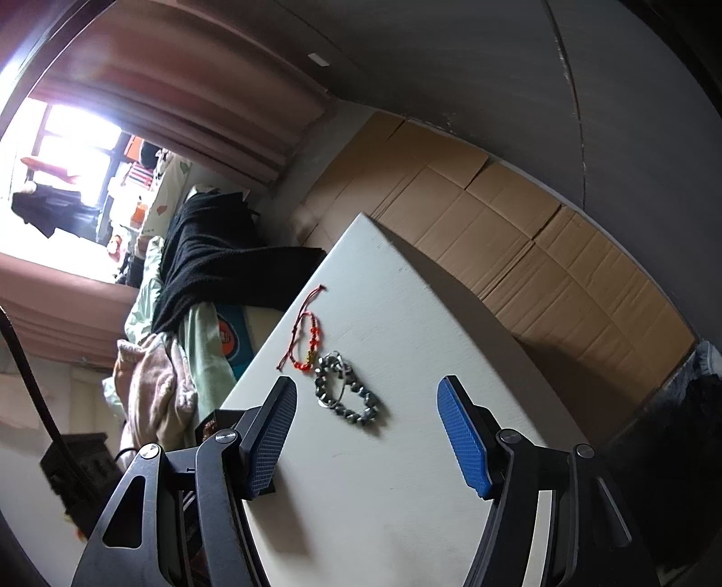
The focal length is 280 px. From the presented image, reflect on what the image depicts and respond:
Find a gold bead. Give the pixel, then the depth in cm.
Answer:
(311, 356), 27.2 cm

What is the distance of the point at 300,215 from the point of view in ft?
3.897

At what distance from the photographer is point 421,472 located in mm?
174

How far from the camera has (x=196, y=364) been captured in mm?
543

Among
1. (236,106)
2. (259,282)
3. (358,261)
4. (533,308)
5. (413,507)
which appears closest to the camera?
(413,507)

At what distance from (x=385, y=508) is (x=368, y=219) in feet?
0.840

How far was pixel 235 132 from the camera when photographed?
1078mm

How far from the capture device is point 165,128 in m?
0.851

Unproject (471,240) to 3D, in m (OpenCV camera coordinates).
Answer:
(0.265, -0.174, 0.642)

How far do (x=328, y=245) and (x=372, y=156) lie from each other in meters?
0.395

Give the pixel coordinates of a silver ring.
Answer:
(344, 381)

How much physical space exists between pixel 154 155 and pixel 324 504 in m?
1.830

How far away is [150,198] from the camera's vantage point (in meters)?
1.303

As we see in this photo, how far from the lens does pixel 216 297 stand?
2.280 ft

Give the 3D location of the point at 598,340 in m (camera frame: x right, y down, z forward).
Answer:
(0.466, 0.059, 0.407)

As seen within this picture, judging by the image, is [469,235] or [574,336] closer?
[574,336]

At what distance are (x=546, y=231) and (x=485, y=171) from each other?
25.0 cm

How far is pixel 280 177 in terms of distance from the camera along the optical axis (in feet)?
4.551

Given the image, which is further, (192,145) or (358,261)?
(192,145)
